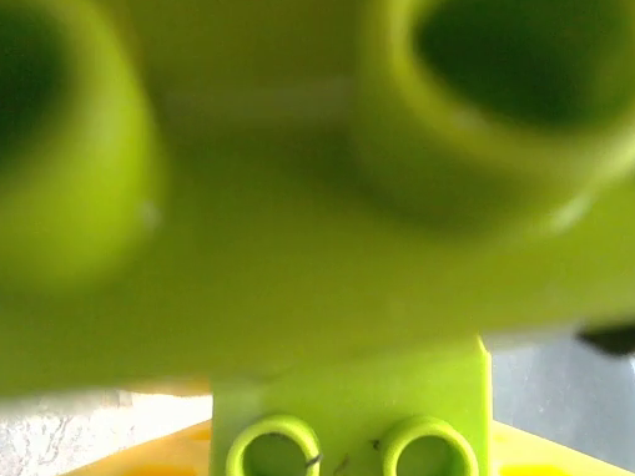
Quick check: how far is the surface at (x=30, y=428) from the surface at (x=207, y=109)?
=> Close to 19.4 centimeters.
camera to the surface at (x=428, y=410) distance pls
=> Around 5.1 centimeters.
Can you see whether the surface at (x=288, y=135) or the surface at (x=532, y=403) is farther from the camera?
=> the surface at (x=532, y=403)
distance camera the surface at (x=50, y=465)
=> 17.8 centimeters.
the surface at (x=207, y=109) or the surface at (x=30, y=428) nearer to camera
=> The surface at (x=207, y=109), it seems.
I'd like the distance from the camera to the surface at (x=588, y=426).
=> Somewhere near 44.1 centimeters.
